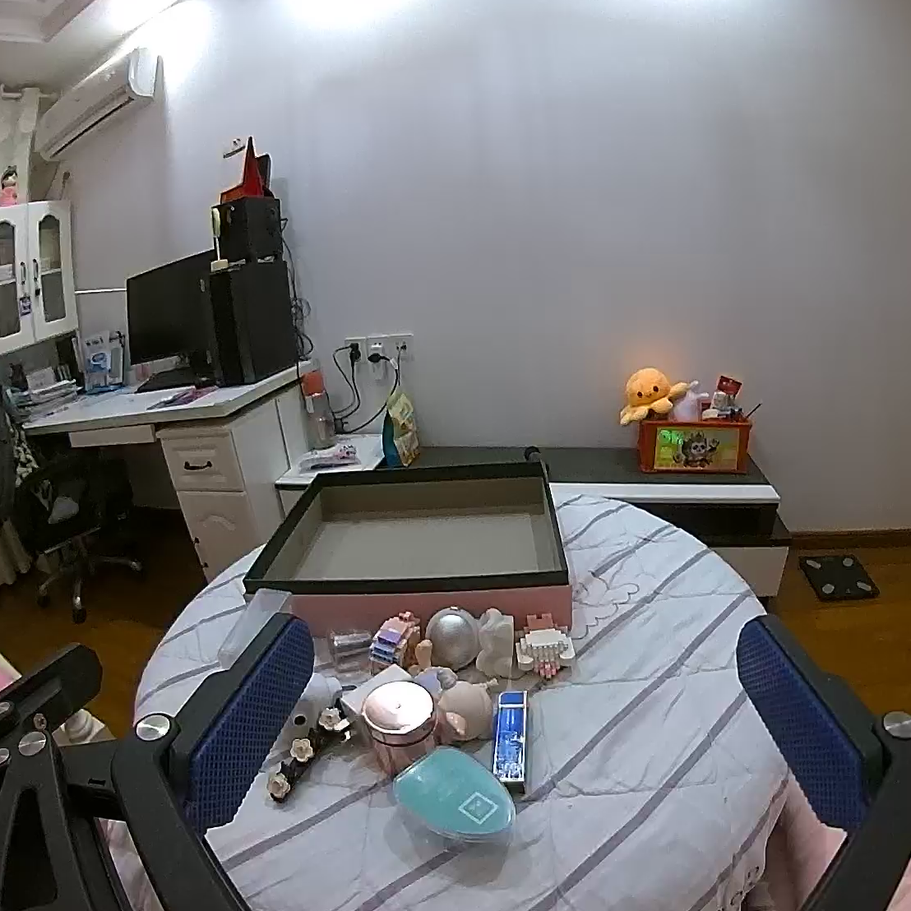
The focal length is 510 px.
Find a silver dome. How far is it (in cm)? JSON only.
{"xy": [455, 636], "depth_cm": 36.6}
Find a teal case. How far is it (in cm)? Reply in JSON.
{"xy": [459, 809], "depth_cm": 22.6}
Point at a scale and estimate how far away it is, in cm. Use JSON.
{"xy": [837, 576], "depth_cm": 152.1}
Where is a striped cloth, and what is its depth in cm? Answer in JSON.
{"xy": [640, 735], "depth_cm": 30.2}
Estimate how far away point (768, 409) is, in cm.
155.7
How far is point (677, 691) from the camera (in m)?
0.335
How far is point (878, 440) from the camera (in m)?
1.532
